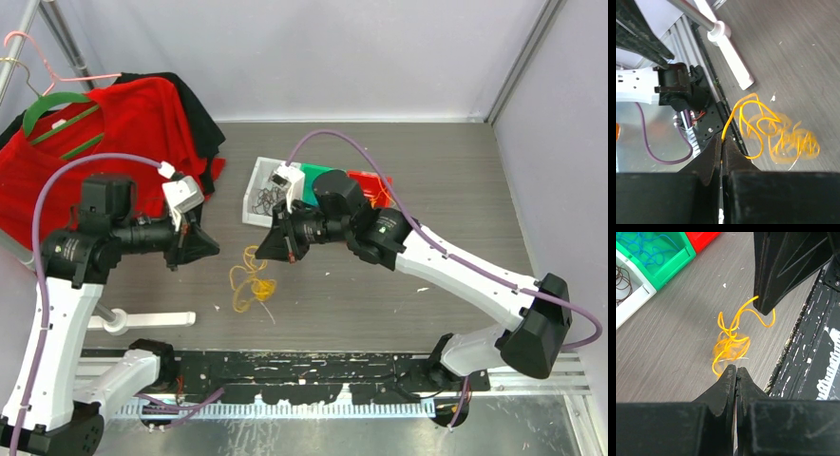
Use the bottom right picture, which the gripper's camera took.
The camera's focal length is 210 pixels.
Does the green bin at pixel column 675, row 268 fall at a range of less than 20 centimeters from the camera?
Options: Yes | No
No
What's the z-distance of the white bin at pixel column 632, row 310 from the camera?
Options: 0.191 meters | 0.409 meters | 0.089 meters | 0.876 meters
0.409 meters
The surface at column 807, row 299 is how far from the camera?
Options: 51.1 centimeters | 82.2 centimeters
51.1 centimeters
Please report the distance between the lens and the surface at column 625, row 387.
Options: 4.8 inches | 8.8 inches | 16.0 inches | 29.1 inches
16.0 inches
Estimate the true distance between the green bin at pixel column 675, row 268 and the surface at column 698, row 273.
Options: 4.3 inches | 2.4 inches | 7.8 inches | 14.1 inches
2.4 inches
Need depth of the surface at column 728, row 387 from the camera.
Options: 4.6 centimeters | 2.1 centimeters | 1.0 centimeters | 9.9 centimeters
9.9 centimeters
